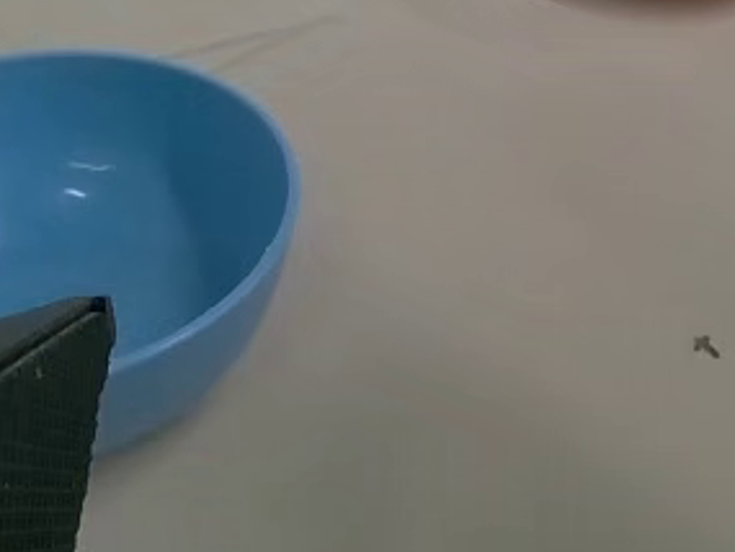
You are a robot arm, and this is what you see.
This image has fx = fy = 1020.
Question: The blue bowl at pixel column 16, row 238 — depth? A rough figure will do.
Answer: I'd say 30 centimetres.

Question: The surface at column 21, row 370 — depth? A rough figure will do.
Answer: I'd say 8 centimetres.

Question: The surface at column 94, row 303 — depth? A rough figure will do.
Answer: I'd say 10 centimetres.

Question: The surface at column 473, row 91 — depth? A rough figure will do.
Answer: I'd say 38 centimetres.

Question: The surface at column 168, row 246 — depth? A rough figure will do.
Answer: I'd say 29 centimetres.

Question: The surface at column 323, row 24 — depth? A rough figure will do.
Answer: I'd say 42 centimetres.

